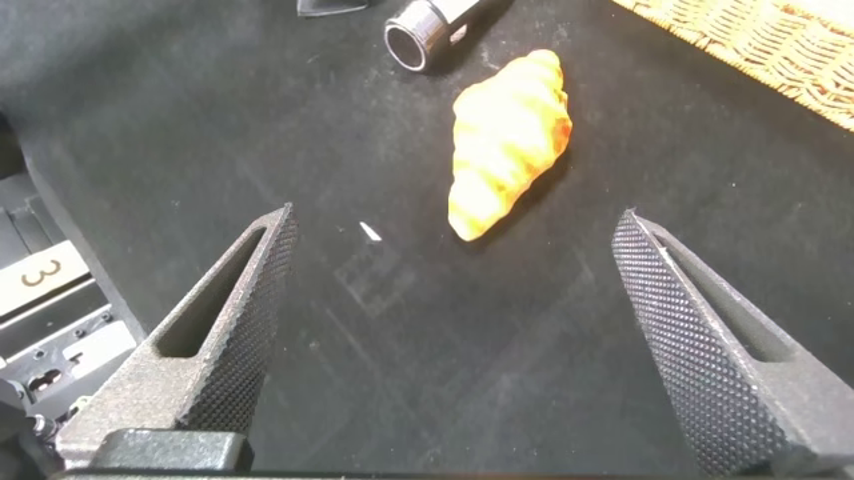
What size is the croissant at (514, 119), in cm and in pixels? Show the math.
Physical size ≈ 12.4 cm
Endpoints: (448, 192), (561, 69)
Size in pixels = √((561 − 448)² + (192 − 69)²) = 167 px
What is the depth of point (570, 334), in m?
0.285
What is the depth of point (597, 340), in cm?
28.0
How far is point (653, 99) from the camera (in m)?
0.317
